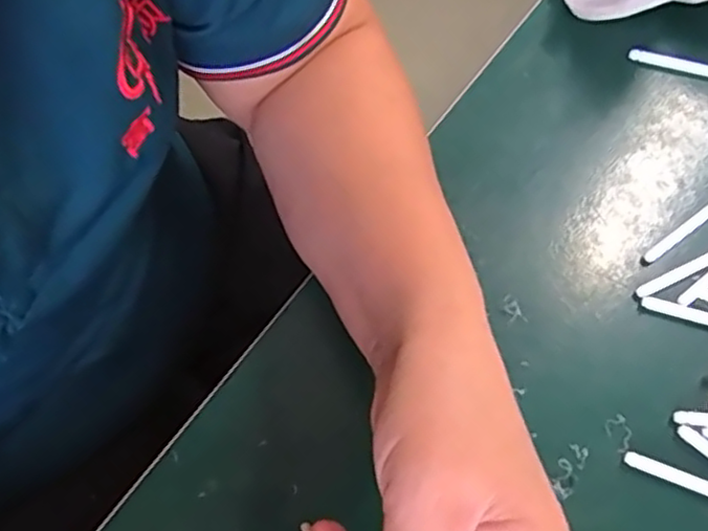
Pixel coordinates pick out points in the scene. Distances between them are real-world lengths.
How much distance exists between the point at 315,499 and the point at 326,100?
0.627 ft

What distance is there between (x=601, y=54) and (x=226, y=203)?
0.902 feet

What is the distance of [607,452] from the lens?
1.054 feet

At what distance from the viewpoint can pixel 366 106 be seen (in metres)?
0.320

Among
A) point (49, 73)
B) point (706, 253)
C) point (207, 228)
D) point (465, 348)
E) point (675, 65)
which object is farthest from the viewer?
point (207, 228)

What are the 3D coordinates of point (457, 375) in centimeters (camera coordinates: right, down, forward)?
(3.6, 3.8, 23.0)

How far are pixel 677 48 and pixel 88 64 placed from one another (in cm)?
34.9

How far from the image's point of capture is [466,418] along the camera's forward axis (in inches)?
8.60

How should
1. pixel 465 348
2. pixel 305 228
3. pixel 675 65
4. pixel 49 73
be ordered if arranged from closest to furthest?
1. pixel 49 73
2. pixel 465 348
3. pixel 305 228
4. pixel 675 65

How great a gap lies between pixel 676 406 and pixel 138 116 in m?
0.285

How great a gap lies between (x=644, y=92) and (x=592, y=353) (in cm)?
17.3

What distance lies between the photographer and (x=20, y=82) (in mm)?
206

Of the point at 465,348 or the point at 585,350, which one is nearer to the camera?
the point at 465,348

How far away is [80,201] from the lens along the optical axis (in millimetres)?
254

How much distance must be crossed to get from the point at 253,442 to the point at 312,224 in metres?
0.108

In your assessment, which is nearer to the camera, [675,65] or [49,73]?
[49,73]

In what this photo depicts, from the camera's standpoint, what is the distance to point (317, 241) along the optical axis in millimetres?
313

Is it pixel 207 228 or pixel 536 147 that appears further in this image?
pixel 207 228

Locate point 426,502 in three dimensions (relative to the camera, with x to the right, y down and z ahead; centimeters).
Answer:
(2.2, 7.3, 20.4)

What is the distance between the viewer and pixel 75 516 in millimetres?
386

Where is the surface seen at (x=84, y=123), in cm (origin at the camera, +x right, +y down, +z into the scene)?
(-9.3, -4.9, 23.3)

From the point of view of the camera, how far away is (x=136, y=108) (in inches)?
9.78

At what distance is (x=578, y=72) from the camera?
41.2cm
